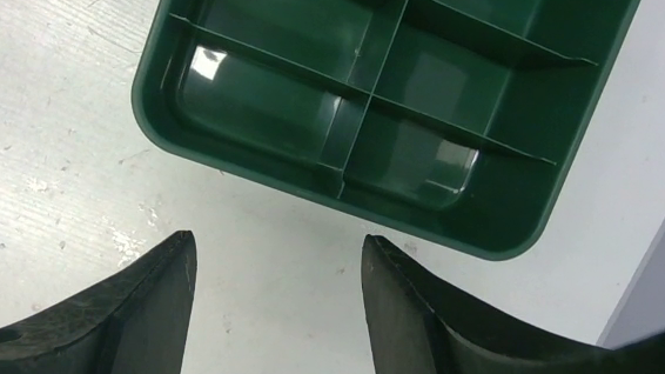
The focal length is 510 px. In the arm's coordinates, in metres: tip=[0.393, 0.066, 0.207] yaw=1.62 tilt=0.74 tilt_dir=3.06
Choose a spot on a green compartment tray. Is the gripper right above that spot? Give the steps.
Green compartment tray: pixel (385, 35)
Spot straight below the gripper: (252, 183)
Offset right in the picture ≈ 0.078 m
Offset up in the picture ≈ 0.080 m
Picture right, in the arm's axes = (cos(yaw), sin(yaw)) = (cos(1.62), sin(1.62)) = (-0.049, 0.999)
Picture up, in the arm's axes = (-sin(yaw), cos(yaw)) = (-0.999, -0.049)
Move = offset right * picture right + offset up * picture up = 0.078 * (-0.049, 0.999) + 0.080 * (-0.999, -0.049) = (-0.084, 0.074) m
Target = tip + move = (0.393, 0.066) + (-0.084, 0.074) = (0.309, 0.140) m
Length of the move = sqrt((-0.084)^2 + 0.074^2) = 0.112 m
Lined up (within 0.02 m)? 0.112 >= 0.02, so no
